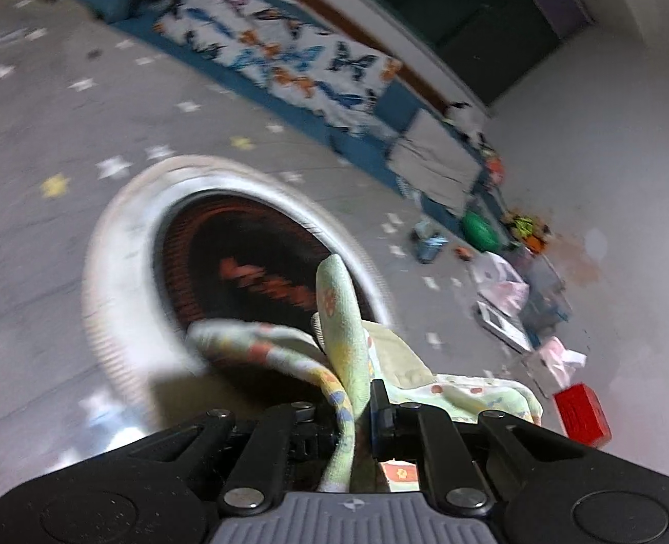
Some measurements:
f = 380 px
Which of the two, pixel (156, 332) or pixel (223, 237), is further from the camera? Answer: Pixel (223, 237) is further.
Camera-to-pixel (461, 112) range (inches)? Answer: 88 inches or so.
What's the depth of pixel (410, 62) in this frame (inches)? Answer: The camera is 94 inches from pixel (410, 62).
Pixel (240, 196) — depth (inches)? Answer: The camera is 15 inches from pixel (240, 196).
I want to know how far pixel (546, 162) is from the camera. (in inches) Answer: It's 91 inches away.
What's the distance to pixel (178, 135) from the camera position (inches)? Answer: Somewhere near 14 inches.
